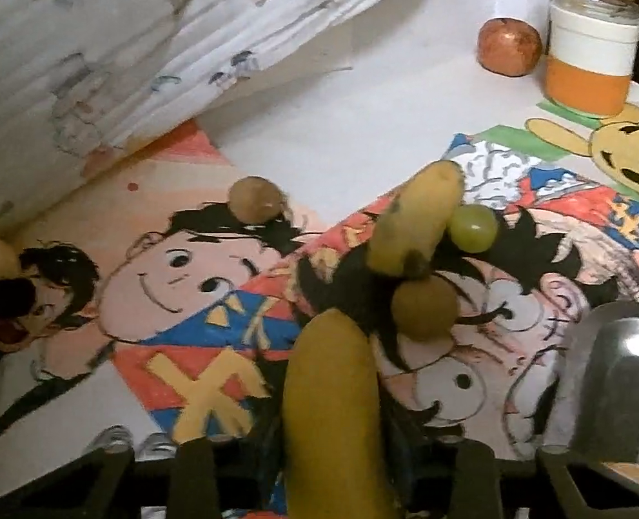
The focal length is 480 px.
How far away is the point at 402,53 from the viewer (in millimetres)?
416

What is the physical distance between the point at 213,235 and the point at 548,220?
0.190 meters

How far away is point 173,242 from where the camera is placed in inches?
10.33

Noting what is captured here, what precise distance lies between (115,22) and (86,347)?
0.553 ft

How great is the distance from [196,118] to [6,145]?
13.9cm

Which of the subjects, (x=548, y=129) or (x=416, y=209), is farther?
(x=548, y=129)

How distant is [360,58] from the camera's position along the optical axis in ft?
1.285

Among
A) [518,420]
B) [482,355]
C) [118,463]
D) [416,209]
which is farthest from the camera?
[416,209]

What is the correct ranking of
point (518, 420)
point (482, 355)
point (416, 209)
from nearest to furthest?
point (518, 420) < point (482, 355) < point (416, 209)

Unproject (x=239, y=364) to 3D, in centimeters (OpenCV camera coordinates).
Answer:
(-3.3, 4.3, 19.4)

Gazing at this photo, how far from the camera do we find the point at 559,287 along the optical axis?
0.220 meters

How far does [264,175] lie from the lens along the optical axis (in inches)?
12.01

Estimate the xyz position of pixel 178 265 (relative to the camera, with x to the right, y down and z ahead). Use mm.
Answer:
(-74, 3, 246)

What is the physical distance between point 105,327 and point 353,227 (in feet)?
0.456

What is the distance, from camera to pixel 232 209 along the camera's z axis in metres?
0.262

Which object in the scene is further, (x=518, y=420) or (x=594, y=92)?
(x=594, y=92)

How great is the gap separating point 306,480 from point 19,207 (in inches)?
8.94

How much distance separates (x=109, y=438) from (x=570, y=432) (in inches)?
6.89

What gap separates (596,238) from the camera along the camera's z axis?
23.6 cm

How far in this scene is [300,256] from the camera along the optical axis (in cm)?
24.4

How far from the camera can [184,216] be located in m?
0.280

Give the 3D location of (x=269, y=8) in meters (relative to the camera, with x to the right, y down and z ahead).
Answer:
(-0.033, -0.163, 0.282)

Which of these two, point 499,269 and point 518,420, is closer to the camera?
point 518,420
